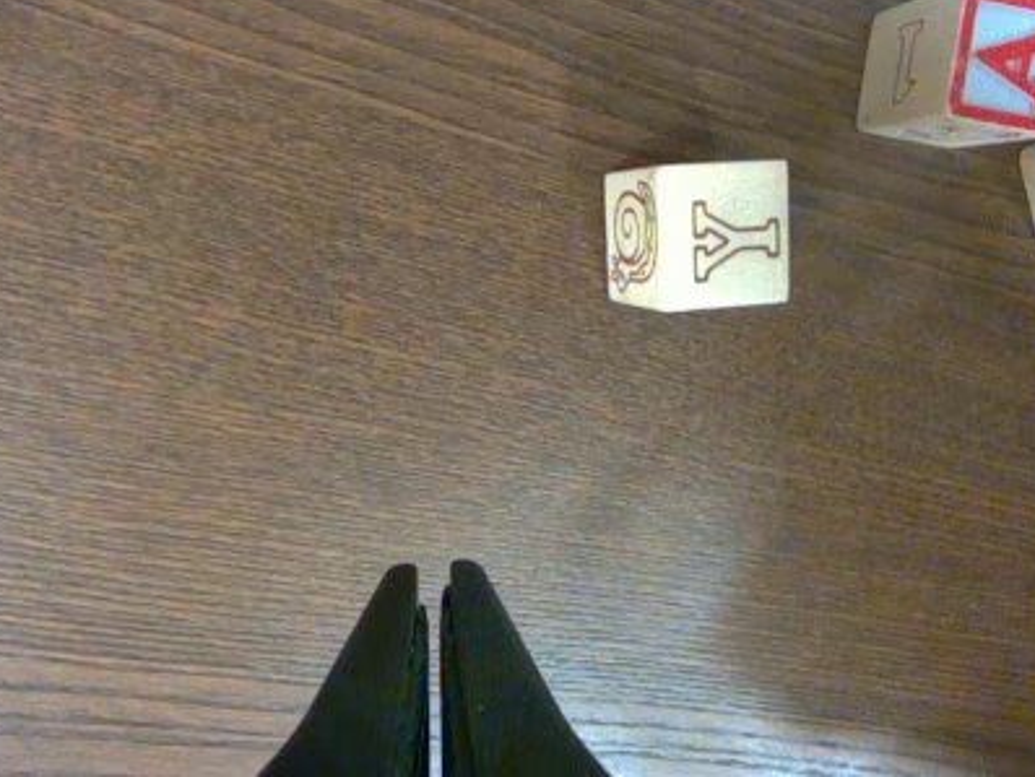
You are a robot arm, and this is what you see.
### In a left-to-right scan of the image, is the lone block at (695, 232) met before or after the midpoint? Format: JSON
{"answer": "after"}

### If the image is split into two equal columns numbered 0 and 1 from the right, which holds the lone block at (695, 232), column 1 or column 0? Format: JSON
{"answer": "column 0"}

